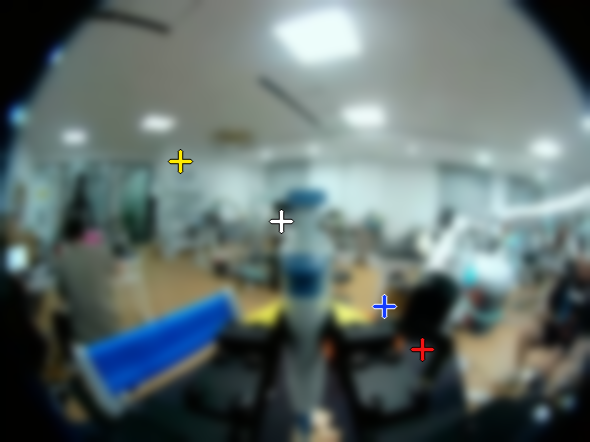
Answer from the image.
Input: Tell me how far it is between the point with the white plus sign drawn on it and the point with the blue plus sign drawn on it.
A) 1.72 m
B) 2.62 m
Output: A
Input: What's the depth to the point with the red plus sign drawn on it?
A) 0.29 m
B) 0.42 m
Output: B
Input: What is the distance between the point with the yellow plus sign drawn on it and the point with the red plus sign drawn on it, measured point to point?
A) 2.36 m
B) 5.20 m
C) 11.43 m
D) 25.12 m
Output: B
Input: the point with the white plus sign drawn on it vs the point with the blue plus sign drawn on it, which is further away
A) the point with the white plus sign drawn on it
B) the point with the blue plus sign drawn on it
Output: A
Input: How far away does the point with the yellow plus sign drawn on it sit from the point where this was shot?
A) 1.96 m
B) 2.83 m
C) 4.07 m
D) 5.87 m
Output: C
